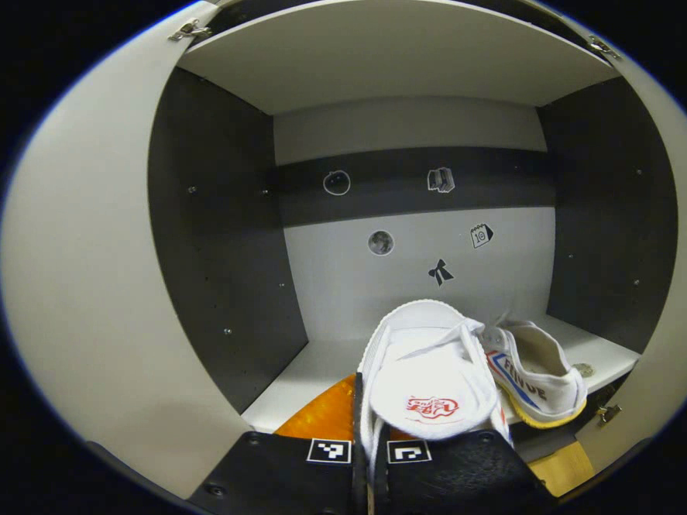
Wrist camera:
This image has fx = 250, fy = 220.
Subtracting the depth of the point at (204, 193) from that of the point at (489, 250) gives 15.5 cm.
Subtracting the depth of the point at (506, 372) from that of the point at (248, 234) gives 12.8 cm.
The vector from the point at (204, 193) to the point at (561, 158) has a length of 51.1 cm.
Measured from the camera, the point at (224, 128) is 23.0 cm away.
In camera coordinates, the point at (309, 390) has a depth of 26.2 cm.
